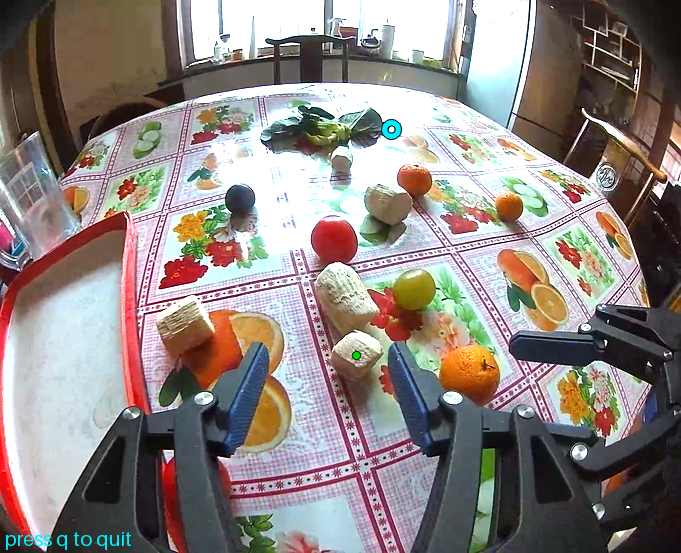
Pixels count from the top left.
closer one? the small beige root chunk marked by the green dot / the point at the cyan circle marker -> the small beige root chunk marked by the green dot
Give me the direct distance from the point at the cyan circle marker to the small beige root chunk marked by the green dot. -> 354 mm
